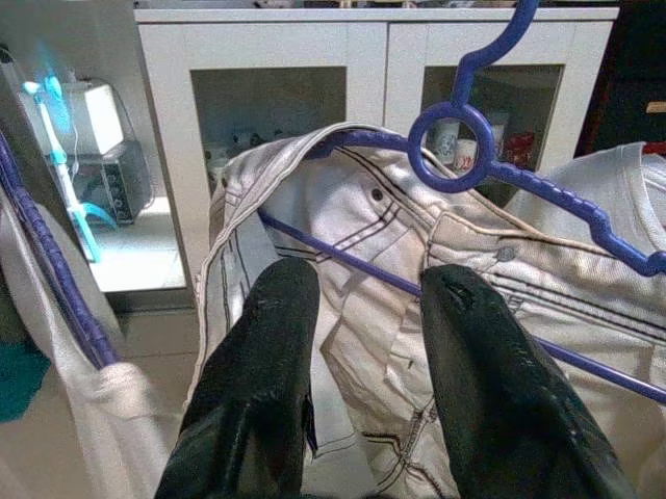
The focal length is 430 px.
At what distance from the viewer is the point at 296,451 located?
0.223 feet

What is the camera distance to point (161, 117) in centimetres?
65.7

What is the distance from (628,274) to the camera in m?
0.193

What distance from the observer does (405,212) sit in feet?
0.810

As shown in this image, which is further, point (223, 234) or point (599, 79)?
point (599, 79)

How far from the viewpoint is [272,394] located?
0.198 ft

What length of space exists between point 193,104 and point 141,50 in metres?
0.099

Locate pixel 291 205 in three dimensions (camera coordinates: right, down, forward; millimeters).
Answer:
(-28, -29, 269)

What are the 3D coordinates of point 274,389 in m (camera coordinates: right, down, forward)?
(-0.009, 0.020, 0.061)

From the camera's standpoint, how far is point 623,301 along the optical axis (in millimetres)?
198

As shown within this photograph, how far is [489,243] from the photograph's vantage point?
0.216 meters

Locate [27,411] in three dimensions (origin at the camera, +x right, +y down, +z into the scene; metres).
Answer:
(-0.750, 0.388, 1.024)

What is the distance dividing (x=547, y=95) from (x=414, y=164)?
0.674 meters

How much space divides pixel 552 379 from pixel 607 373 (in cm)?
17.9

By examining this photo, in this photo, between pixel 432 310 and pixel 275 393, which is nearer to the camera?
pixel 275 393

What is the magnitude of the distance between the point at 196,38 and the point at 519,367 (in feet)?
2.230

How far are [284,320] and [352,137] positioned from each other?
0.170 metres

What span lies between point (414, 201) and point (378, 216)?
0.025 metres

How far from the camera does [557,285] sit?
210mm

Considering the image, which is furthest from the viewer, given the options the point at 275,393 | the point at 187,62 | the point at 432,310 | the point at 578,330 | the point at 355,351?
the point at 187,62

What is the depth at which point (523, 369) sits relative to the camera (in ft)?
0.206

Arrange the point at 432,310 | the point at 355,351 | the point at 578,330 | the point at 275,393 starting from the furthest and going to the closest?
the point at 355,351
the point at 578,330
the point at 432,310
the point at 275,393

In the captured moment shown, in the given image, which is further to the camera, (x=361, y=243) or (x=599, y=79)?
(x=599, y=79)
